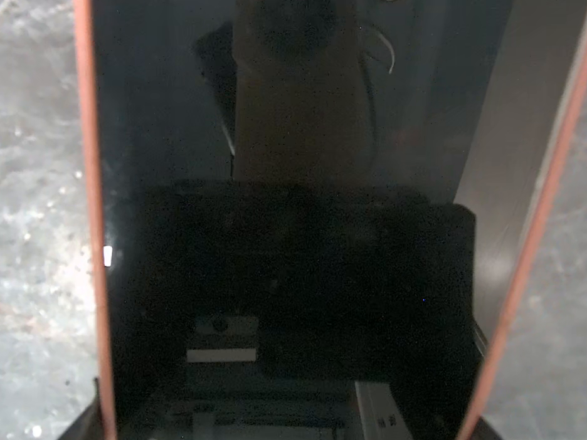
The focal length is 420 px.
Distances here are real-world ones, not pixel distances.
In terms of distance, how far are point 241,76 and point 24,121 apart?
1.64 inches

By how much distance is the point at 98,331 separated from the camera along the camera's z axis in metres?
0.092

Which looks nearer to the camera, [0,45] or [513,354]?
[0,45]

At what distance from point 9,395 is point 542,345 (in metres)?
0.120

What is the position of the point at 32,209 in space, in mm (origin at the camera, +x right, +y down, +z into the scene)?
(-52, -2, 82)

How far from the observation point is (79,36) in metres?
0.070

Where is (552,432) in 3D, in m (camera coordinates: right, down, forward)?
(0.059, 0.045, 0.102)

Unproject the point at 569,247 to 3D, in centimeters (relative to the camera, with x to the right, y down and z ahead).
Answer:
(5.4, 0.5, 8.5)

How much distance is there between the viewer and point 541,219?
0.272ft

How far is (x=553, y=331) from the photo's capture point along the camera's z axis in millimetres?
92

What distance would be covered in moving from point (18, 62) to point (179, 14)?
0.100ft

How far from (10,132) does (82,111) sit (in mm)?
15

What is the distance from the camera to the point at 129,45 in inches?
2.78

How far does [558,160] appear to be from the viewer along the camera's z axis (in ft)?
0.257

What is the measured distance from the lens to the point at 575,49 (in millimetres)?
71

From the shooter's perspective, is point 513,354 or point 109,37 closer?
point 109,37

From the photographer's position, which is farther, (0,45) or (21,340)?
(21,340)

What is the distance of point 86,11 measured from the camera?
0.069 m

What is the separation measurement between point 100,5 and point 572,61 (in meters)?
0.081

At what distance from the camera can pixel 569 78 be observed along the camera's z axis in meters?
0.073
